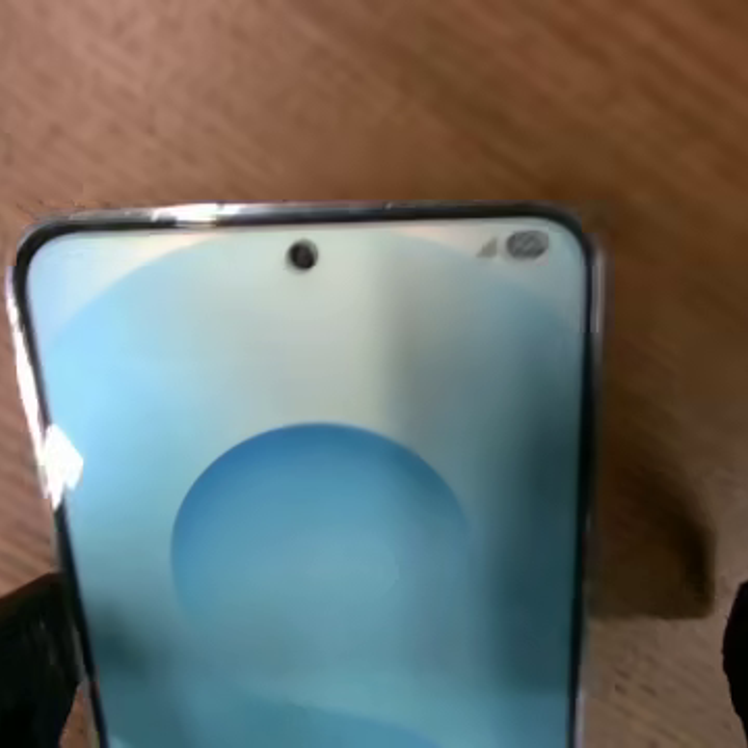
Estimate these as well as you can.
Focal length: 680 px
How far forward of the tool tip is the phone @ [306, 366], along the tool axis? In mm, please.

8

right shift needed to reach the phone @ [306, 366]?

No

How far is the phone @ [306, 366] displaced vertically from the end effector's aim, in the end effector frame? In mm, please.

35 up

